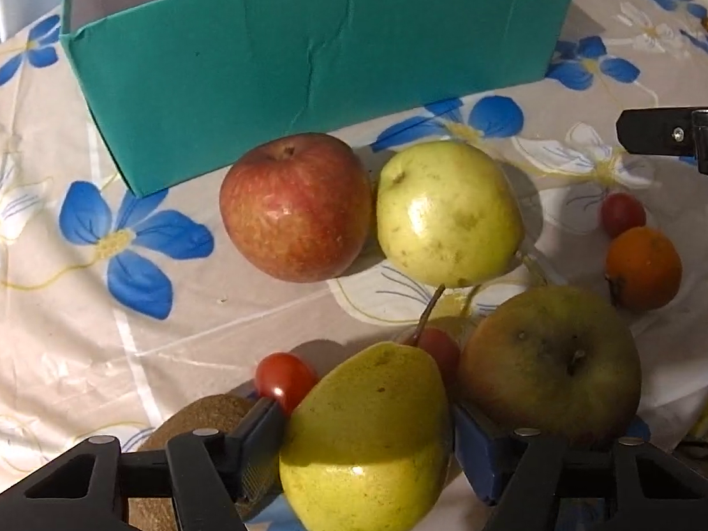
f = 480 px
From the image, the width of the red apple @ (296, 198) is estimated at 6.0 cm.
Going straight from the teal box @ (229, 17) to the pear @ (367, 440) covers 17.1 cm.
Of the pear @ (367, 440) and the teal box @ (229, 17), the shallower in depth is the pear.
